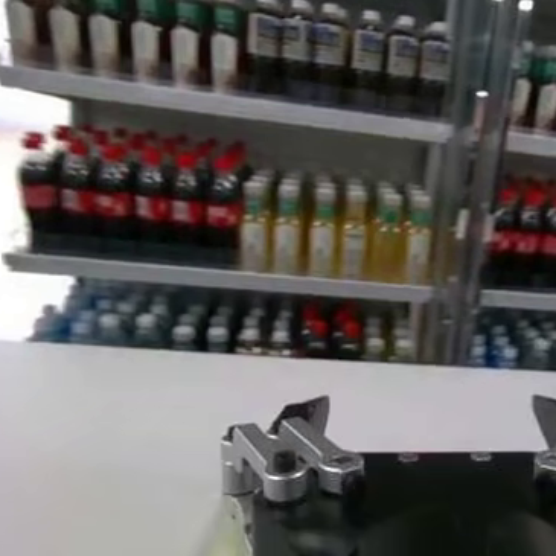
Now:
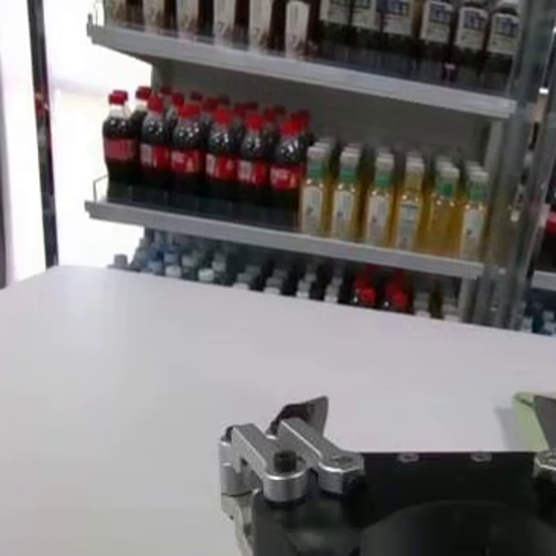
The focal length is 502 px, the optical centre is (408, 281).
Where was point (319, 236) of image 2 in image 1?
[263, 272]
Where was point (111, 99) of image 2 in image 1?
[25, 143]
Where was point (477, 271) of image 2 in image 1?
[426, 295]
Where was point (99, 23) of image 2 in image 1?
[6, 63]
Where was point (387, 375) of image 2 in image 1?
[345, 436]
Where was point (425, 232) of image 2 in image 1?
[372, 260]
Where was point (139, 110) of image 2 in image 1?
[58, 152]
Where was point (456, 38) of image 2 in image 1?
[388, 66]
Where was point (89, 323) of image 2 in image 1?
[16, 415]
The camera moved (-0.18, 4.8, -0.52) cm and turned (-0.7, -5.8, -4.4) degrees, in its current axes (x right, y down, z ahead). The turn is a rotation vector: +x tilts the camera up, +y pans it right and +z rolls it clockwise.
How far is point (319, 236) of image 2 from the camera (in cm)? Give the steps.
Match in image 1: (263, 272)
Lens distortion: small
Corrected for the turn = (263, 272) rotated by (0.7, 5.8, 4.4) degrees = (318, 257)
Parallax in y = 257 - 236 = 21 px
Pixels from centre = 257 - 281 = -24 px
Depth = (focal length · move down - pixels from centre · move ahead) / parallax = (502 · 4.8 - (-24) · (-0.52)) / 21 = (2409.6 - 12.48) / 21 = 2397.12 / 21 = 114.1 cm
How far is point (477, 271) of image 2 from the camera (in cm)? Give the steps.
Match in image 1: (426, 295)
Lens distortion: small
Corrected for the turn = (426, 295) rotated by (0.7, 5.8, 4.4) degrees = (476, 292)
Parallax in y = 292 - 271 = 21 px
Pixels from centre = 292 - 281 = 11 px
Depth = (focal length · move down - pixels from centre · move ahead) / parallax = (502 · 4.8 - 11 · (-0.52)) / 21 = (2409.6 - (-5.72)) / 21 = 2415.32 / 21 = 115.0 cm
